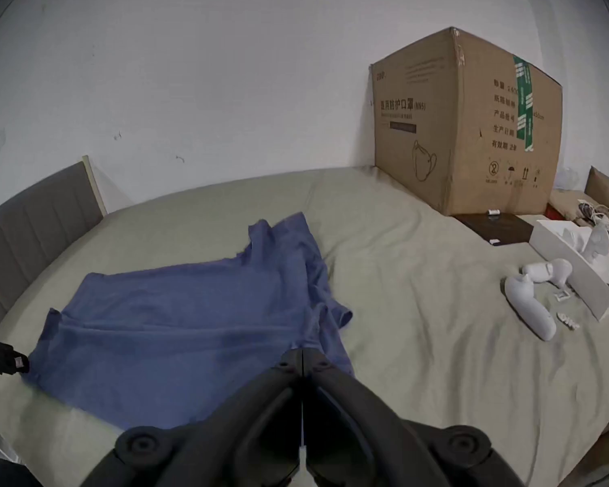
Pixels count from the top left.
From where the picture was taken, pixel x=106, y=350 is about 9.5 inches away.
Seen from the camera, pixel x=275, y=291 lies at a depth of 13.2 inches.
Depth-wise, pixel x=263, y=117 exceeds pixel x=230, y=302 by 23.7 inches.
